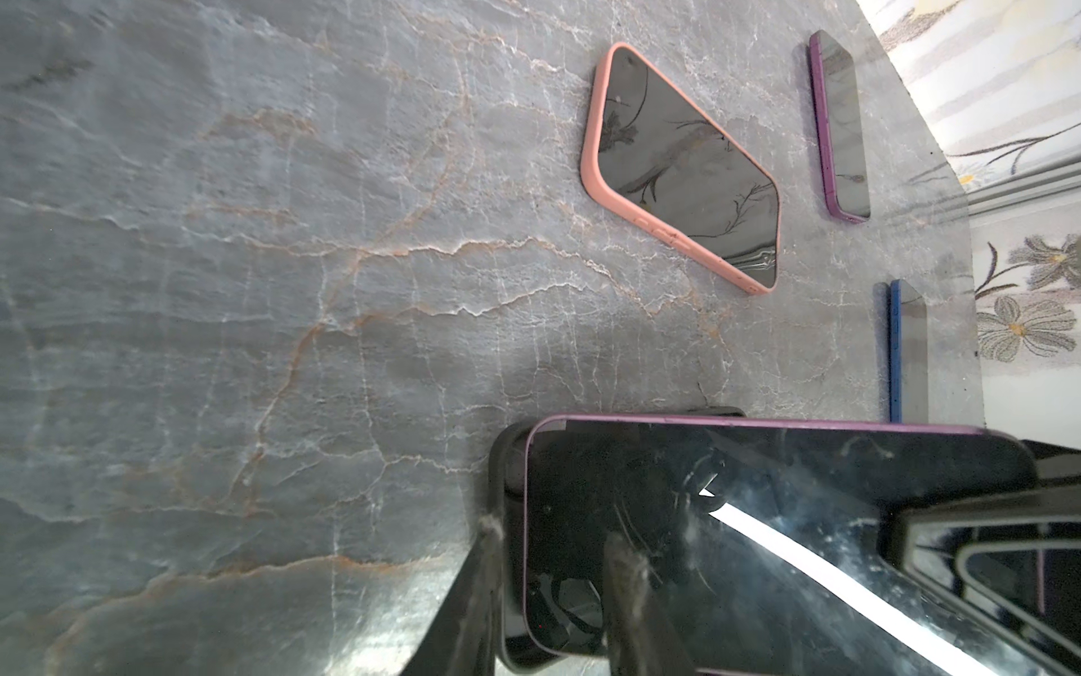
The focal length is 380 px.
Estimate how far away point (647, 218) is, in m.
0.174
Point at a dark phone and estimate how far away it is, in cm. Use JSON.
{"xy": [835, 88], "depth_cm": 31.7}
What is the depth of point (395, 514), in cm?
11.5
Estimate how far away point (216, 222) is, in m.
0.099
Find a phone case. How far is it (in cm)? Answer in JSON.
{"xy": [602, 193], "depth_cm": 16.3}
